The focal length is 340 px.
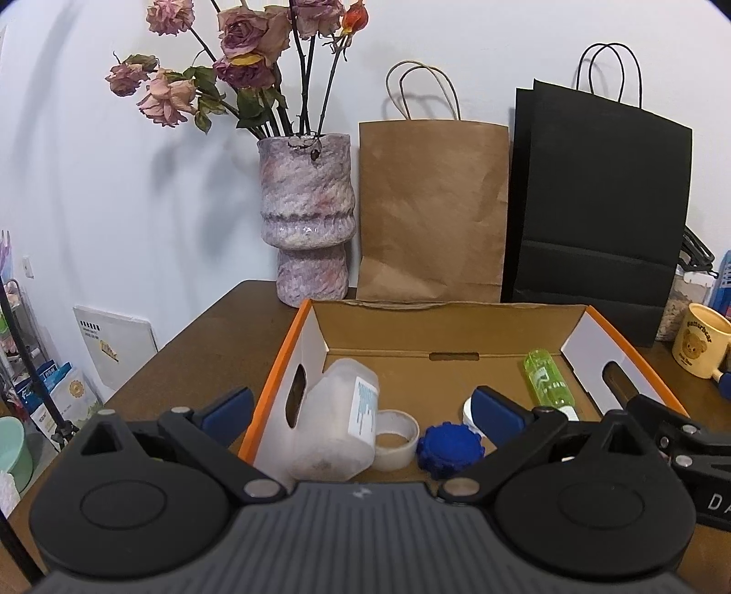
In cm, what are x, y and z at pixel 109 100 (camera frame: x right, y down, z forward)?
(-57.9, -46.7, 50.7)

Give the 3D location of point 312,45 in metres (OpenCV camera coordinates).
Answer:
(-0.055, -0.282, 0.289)

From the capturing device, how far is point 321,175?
15.62 inches

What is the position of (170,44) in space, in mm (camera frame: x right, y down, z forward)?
(-374, -505, 432)

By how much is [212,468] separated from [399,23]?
55.4cm

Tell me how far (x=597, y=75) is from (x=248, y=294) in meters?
0.667

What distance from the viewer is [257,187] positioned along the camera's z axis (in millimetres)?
541

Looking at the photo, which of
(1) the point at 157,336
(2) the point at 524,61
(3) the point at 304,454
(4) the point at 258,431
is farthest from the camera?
(1) the point at 157,336

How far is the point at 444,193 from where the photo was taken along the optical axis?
0.420 m

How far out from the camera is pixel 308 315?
33.7cm

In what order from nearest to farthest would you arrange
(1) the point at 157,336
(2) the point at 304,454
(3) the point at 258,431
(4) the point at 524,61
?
(3) the point at 258,431 → (2) the point at 304,454 → (4) the point at 524,61 → (1) the point at 157,336

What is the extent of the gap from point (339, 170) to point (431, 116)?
167 millimetres

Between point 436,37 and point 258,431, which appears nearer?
point 258,431

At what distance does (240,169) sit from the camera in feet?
1.748

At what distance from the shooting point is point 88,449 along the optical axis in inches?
2.46

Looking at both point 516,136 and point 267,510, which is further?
point 516,136

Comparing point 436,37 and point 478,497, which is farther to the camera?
point 436,37

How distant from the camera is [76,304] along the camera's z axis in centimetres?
83.1

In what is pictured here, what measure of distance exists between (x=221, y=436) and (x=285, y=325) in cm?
34.6

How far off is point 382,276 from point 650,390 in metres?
0.377

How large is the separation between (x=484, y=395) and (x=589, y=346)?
286 mm

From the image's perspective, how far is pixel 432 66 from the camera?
39.8 centimetres

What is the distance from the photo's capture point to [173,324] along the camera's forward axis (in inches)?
28.96
